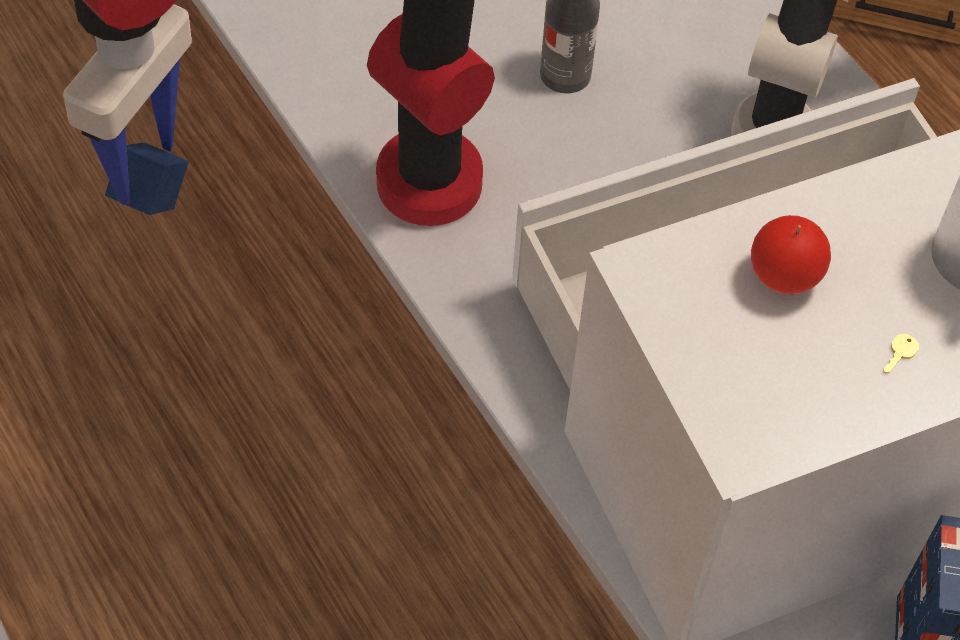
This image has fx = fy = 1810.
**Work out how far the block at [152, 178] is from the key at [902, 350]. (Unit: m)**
0.67

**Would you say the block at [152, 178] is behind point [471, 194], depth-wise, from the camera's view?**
No

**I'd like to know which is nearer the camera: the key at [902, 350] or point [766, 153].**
key at [902, 350]

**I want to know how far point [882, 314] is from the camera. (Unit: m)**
1.55

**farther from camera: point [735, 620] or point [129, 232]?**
point [129, 232]

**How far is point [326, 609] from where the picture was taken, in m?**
2.53

